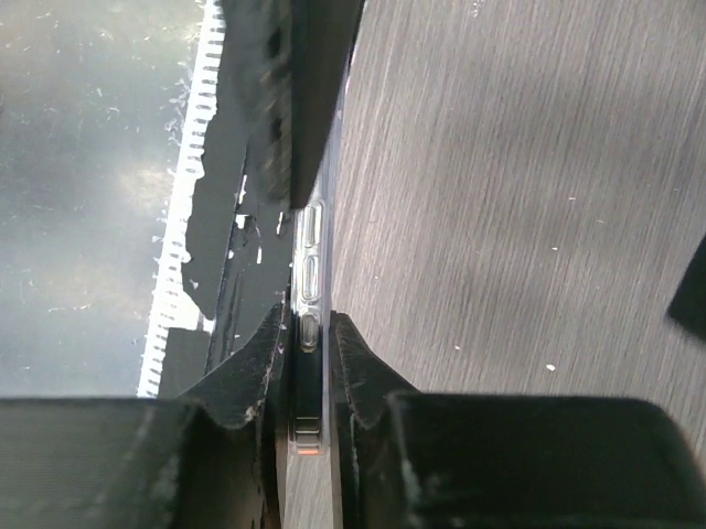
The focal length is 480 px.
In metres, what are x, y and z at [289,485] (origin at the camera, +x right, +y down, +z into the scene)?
(-0.054, 0.185, 0.393)

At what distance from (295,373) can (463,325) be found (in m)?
0.246

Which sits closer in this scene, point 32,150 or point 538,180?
point 538,180

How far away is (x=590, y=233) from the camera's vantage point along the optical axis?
1.063 feet

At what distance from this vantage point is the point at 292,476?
1.285 ft

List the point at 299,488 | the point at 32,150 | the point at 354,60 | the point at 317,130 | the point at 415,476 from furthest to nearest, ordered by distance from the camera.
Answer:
the point at 32,150 > the point at 299,488 > the point at 354,60 > the point at 317,130 > the point at 415,476

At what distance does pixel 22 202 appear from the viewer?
465 millimetres

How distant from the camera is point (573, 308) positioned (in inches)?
12.93

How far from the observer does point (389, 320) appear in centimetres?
36.5

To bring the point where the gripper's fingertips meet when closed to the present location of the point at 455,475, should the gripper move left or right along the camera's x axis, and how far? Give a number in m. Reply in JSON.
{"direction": "right", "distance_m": 0.020}

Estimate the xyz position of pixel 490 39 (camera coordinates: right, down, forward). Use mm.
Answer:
(95, -157, 338)

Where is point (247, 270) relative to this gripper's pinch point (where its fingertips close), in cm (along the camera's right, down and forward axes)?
(-7.6, -1.2, 24.7)

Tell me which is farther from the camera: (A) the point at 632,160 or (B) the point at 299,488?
(B) the point at 299,488

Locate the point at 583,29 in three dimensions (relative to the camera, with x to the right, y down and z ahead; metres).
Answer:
(0.150, -0.154, 0.321)

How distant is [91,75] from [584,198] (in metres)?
0.438

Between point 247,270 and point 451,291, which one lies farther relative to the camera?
point 247,270

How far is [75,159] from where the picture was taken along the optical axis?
1.455ft

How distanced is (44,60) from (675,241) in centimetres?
56.1

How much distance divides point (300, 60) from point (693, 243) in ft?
1.059

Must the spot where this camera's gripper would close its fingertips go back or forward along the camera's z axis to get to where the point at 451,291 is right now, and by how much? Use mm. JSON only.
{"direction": "forward", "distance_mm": 202}

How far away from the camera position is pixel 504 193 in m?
0.338

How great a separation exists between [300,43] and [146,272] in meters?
0.402

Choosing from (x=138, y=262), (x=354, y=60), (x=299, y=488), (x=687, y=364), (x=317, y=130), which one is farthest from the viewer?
(x=138, y=262)

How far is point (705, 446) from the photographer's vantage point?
309 mm

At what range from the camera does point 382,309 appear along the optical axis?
366mm

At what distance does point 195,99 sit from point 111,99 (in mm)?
93

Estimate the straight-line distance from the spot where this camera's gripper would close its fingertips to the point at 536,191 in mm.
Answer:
239
